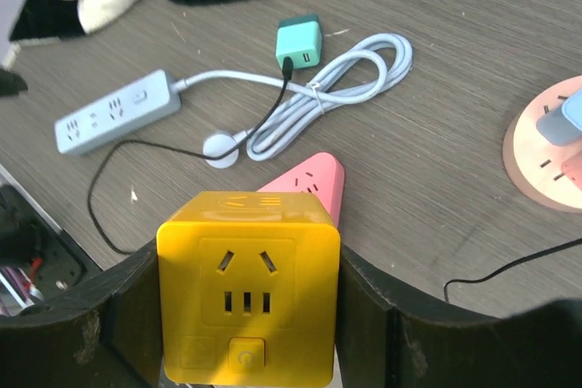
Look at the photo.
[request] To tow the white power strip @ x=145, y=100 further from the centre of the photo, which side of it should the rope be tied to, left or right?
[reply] Left.
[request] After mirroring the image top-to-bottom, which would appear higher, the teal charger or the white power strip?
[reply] The white power strip.
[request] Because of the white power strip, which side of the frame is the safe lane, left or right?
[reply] Right.
